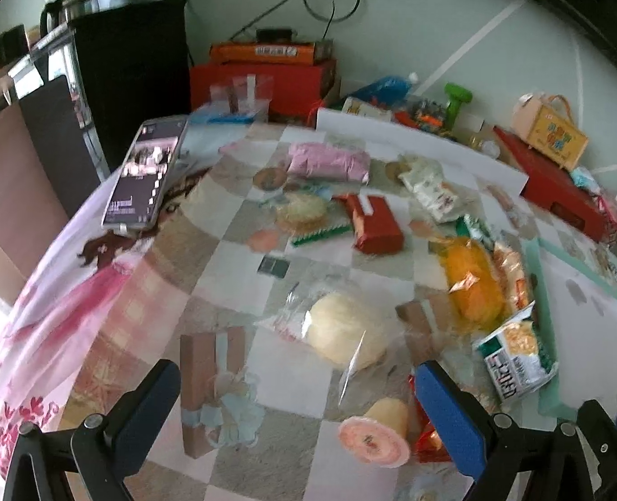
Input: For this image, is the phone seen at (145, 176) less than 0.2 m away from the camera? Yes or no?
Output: no
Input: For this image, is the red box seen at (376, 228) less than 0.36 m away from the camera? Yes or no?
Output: yes
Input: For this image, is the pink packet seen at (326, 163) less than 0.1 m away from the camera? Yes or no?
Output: no
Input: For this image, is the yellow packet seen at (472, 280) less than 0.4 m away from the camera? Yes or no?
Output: yes
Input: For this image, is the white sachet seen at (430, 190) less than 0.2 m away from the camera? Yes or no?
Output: no
